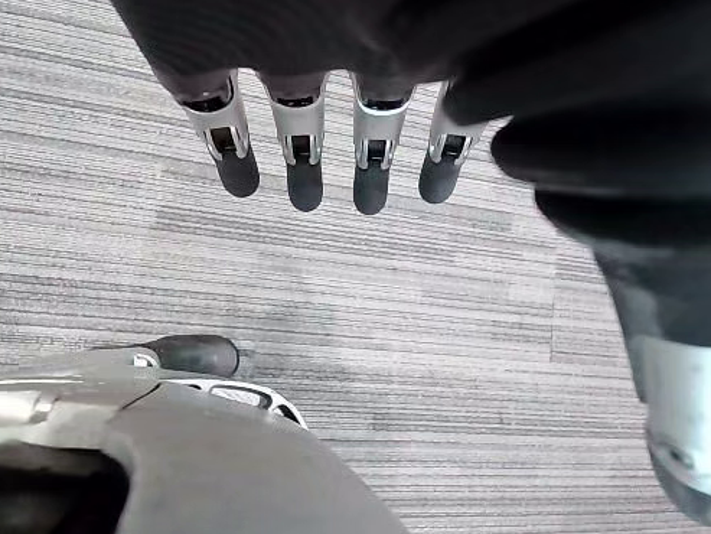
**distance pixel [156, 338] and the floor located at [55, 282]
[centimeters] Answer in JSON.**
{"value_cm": 12.9}

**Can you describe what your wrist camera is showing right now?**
I see a robotic hand at the top with silver and black fingers pointing down over a grey, striped floor. Grey and black robot-like parts fill the lower left, and a dark and white part runs down the right side. The fingers are not holding anything that I can see.

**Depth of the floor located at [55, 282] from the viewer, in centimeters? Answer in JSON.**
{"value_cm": 51.5}

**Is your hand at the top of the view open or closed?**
Open, with fingers extended

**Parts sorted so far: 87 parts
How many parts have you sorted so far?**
87 parts

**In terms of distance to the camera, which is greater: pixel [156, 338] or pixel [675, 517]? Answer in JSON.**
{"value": "pixel [675, 517]"}

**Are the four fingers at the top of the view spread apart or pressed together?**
The four fingers are spread apart, with gaps between them.

